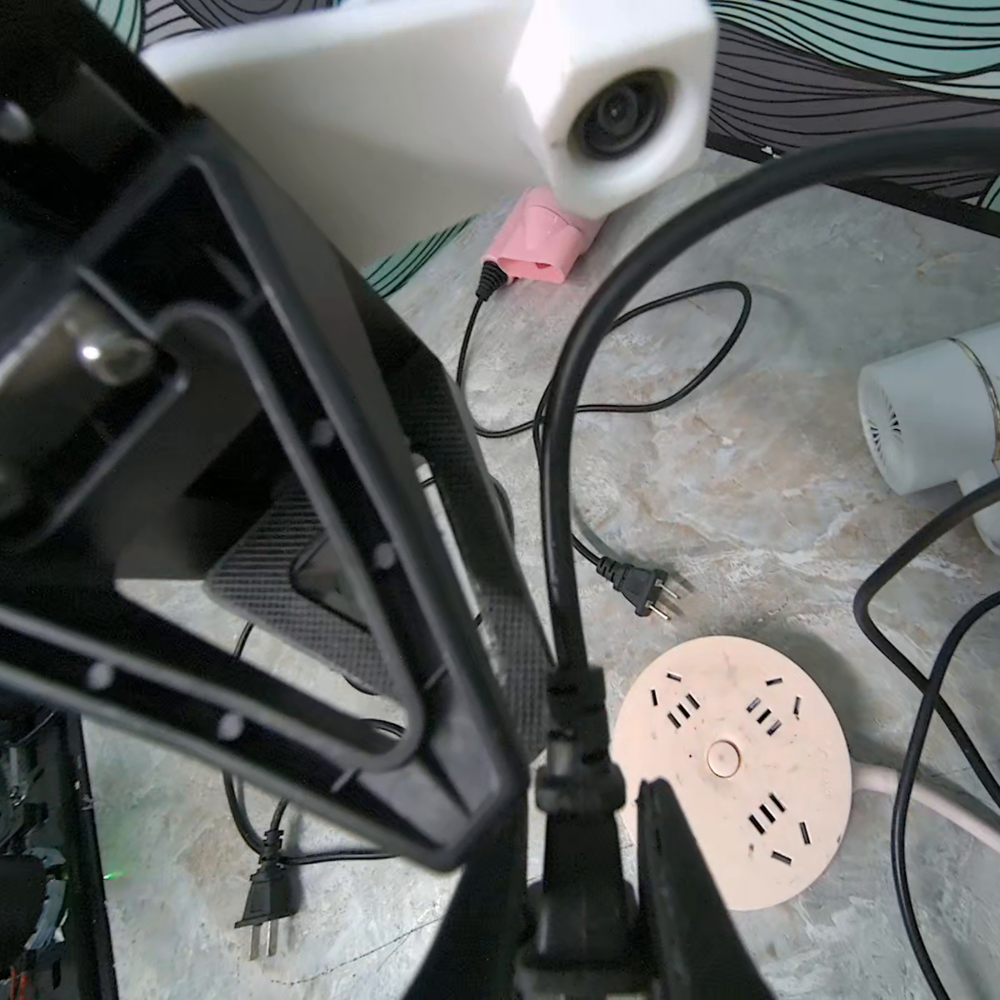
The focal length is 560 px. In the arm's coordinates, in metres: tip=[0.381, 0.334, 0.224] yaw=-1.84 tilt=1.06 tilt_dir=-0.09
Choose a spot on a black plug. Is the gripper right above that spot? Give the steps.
Black plug: pixel (574, 807)
Where the gripper would land: (575, 815)
Gap right in the image ≈ 0.003 m
Gap up in the image ≈ 0.000 m
Image right, in the arm's axes = (cos(yaw), sin(yaw)) = (cos(-1.84), sin(-1.84)) = (-0.266, -0.964)
Image up, in the arm's axes = (-sin(yaw), cos(yaw)) = (0.964, -0.266)
Move = gap right × image right + gap up × image up = 0.003 × (-0.266, -0.964) + 0.000 × (0.964, -0.266) = (-0.001, -0.003) m
New position = tip + move = (0.381, 0.334) + (-0.001, -0.003) = (0.380, 0.331) m
Length of the move = √((-0.001)² + (-0.003)²) = 0.003 m
Lined up (within 0.02 m)? 0.003 < 0.02, so yes
